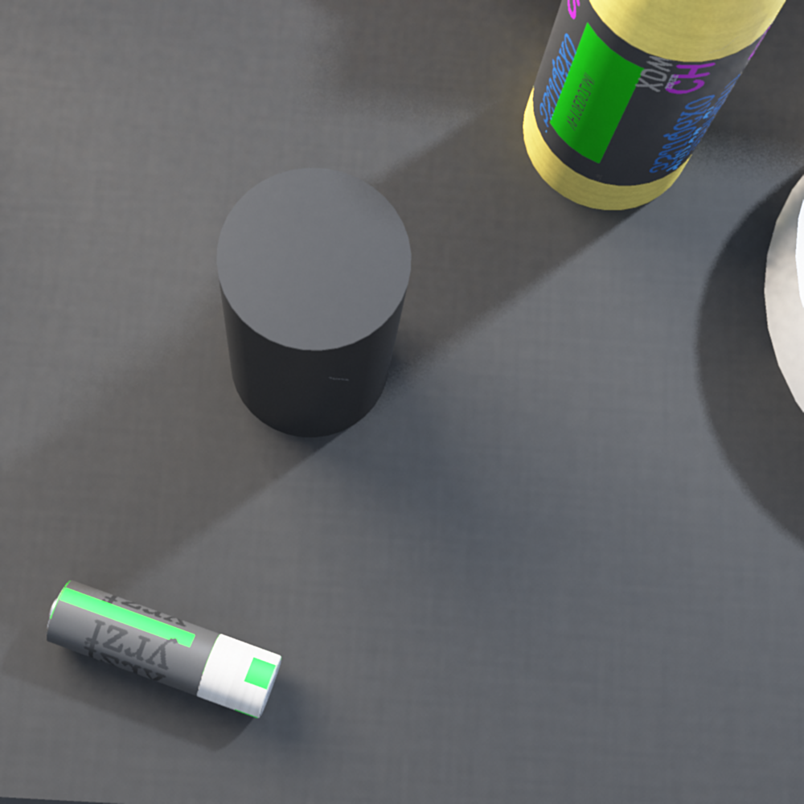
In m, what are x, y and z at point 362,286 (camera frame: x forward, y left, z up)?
(0.290, 0.008, 0.022)

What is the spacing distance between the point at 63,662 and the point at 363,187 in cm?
12.8

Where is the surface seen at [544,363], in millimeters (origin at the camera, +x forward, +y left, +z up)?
(361, -35, 9)

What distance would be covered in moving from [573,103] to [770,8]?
0.06 m

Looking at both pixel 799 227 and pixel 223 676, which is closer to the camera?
pixel 223 676

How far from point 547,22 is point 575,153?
2.08 inches

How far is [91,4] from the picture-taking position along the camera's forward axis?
0.38 meters

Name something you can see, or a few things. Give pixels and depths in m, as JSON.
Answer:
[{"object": "battery", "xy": [162, 648], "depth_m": 0.322}]

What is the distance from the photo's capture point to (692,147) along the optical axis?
1.153 feet

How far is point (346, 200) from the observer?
29.4 cm

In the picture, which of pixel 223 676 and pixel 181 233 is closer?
pixel 223 676

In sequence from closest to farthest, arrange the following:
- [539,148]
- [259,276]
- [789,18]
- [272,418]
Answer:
[259,276], [272,418], [539,148], [789,18]

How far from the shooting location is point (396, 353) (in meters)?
0.36

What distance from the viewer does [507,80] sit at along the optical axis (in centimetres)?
38.0

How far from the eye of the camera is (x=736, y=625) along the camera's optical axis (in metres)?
0.35

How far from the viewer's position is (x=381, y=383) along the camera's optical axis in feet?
1.12

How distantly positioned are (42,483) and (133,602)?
3.8 cm

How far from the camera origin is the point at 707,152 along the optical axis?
0.38 meters
